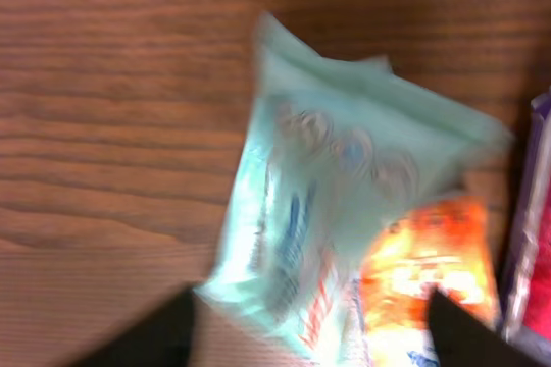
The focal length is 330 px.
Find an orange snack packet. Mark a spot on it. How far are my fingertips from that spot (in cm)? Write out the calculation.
Where the fingertips would meet: pixel (305, 301), depth ≈ 9.5 cm
Orange snack packet: pixel (430, 253), depth ≈ 12.0 cm
Forward = object depth - fingertip depth = 12.0 - 9.5 = 2.5 cm
Right of the fingertips ≈ 4.5 cm
Down from the fingertips ≈ -0.9 cm
Distance = √(forward² + right² + down²) = √(2.5² + 4.5² + (-0.9)²) = 5.2 cm
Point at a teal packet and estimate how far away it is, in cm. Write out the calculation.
Position in the image: (361, 144)
Edge pixels: (258, 335), (389, 73)
Apparent size = √((389 - 258)² + (335 - 73)²) = 293 px
Real size ≈ 14.3 cm
Distance from the camera = focal length · real size / apparent size = 330 · 14.3 / 293 = 16.1 cm
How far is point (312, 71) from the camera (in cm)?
14.4
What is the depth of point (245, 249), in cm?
16.3
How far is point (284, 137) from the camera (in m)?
0.150
